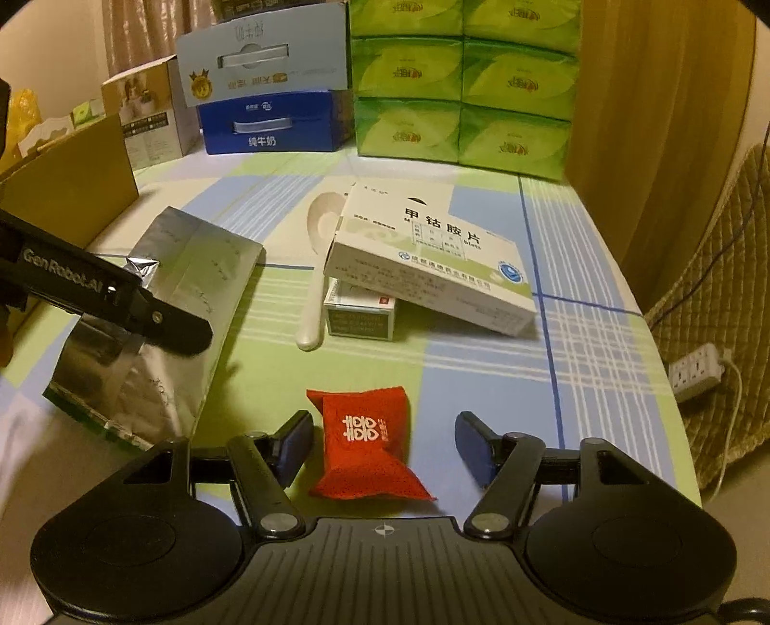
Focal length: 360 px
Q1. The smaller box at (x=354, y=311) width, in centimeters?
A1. Approximately 3.9cm

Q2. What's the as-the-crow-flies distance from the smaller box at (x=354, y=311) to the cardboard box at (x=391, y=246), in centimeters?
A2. Approximately 4.1cm

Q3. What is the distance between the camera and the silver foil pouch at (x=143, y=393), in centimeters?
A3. Approximately 14.3cm

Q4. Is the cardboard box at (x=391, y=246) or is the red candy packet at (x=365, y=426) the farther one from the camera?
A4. The cardboard box

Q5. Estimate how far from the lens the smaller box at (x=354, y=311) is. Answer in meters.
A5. Approximately 0.196m

